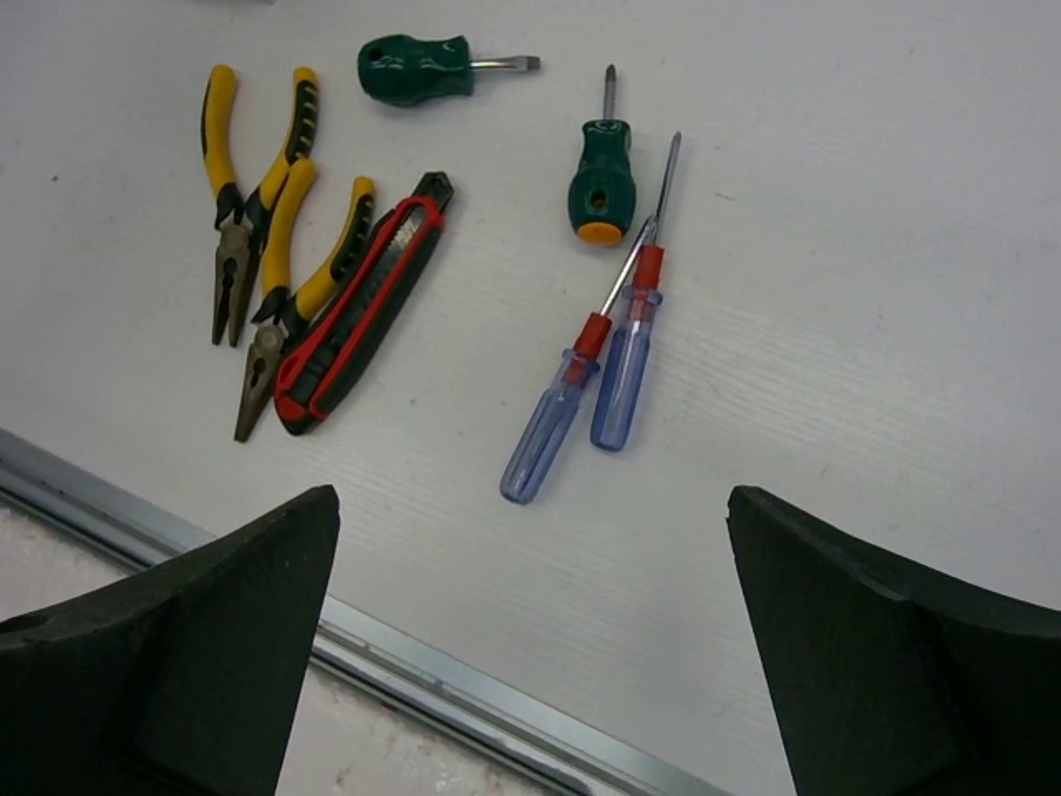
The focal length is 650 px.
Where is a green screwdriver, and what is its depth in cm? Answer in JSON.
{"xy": [403, 70], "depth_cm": 33.7}
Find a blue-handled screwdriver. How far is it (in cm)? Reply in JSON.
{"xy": [627, 355], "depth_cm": 31.5}
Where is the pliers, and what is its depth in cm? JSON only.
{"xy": [241, 223], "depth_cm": 37.1}
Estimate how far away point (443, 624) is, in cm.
33.7
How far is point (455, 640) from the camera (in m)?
0.336
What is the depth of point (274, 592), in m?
0.114
